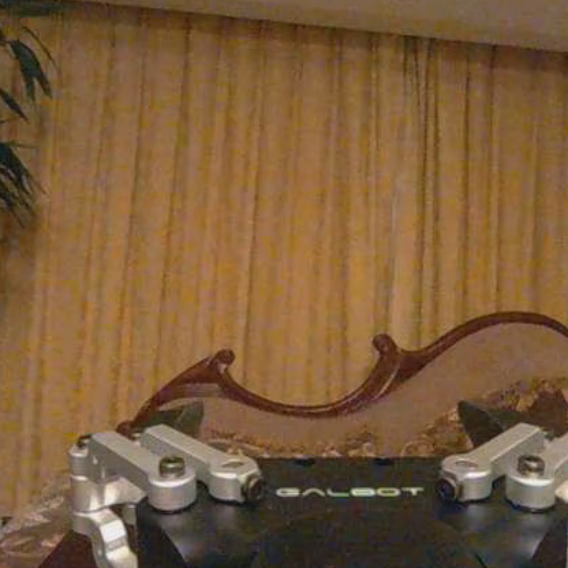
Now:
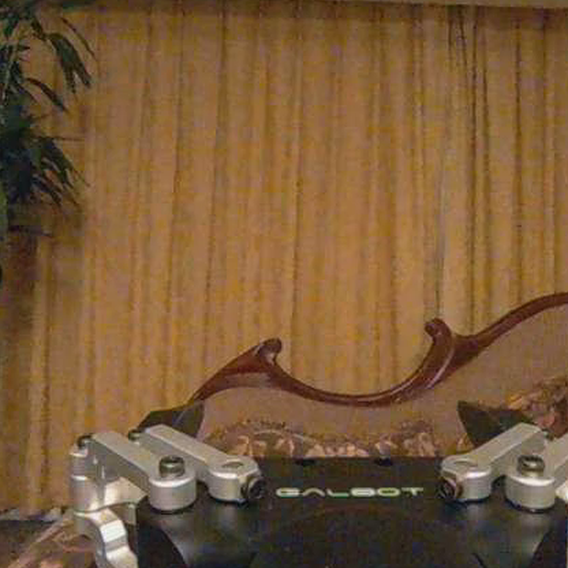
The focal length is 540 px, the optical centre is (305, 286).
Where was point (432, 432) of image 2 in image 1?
[376, 442]
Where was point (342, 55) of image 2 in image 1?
[301, 77]
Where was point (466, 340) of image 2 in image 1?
[411, 355]
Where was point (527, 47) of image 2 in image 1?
[476, 80]
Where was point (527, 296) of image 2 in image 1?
[469, 315]
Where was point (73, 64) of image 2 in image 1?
[33, 71]
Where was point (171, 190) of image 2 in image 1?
[128, 200]
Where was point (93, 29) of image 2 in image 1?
[55, 37]
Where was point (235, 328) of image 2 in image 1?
[189, 338]
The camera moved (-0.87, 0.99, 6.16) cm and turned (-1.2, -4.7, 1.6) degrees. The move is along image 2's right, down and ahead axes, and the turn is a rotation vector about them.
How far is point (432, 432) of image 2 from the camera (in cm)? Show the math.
Same point in image 1: (376, 442)
Lens distortion: small
Corrected for the turn = (376, 442) rotated by (1.2, 4.7, -1.6) degrees = (425, 429)
Disparity in x = 425 - 432 = -7 px, too small to triangulate
Depth ≈ 163.1 cm
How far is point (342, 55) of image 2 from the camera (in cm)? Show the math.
Same point in image 1: (301, 77)
Lens distortion: small
Corrected for the turn = (301, 77) rotated by (1.2, 4.7, -1.6) degrees = (339, 63)
Disparity in y = 63 - 55 = 8 px, too small to triangulate
Depth ≈ 237.2 cm
